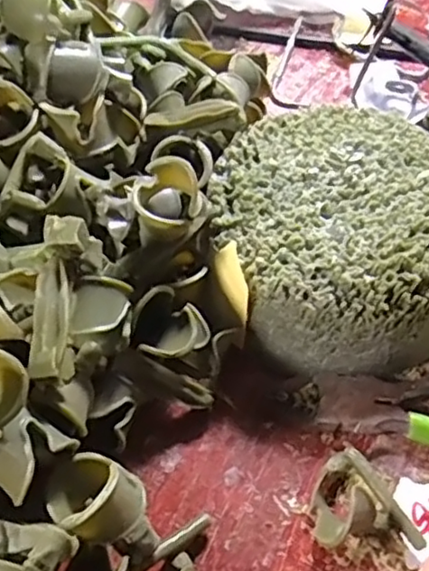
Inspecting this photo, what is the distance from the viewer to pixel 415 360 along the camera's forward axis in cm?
23.3

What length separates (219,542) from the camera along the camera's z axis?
0.667ft

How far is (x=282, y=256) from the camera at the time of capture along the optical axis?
0.21 metres

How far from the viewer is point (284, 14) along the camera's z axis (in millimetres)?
354

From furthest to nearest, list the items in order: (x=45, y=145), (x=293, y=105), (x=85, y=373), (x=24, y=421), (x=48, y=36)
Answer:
(x=293, y=105), (x=48, y=36), (x=45, y=145), (x=85, y=373), (x=24, y=421)

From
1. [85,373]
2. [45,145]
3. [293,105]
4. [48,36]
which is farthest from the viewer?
[293,105]

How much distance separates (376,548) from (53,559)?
0.340 ft

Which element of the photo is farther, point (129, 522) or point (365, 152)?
point (365, 152)

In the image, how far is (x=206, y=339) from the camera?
217mm

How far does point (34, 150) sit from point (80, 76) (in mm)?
34

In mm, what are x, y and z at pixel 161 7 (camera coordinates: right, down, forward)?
(-28, -148, 343)

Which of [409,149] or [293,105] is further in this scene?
[293,105]

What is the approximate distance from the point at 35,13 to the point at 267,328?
0.15m

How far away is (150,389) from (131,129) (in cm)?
10.6

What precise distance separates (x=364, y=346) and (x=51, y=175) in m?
0.13

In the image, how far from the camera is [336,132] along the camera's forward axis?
24.5 cm

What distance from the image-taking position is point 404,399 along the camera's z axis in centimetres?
22.3

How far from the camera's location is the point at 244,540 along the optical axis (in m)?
0.20

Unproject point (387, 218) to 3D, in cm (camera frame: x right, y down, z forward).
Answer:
(6.1, -2.4, 22.2)

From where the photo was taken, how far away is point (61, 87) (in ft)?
0.77

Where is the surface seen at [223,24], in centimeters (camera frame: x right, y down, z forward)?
(0.5, -14.3, 35.2)

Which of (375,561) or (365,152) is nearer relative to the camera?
(375,561)
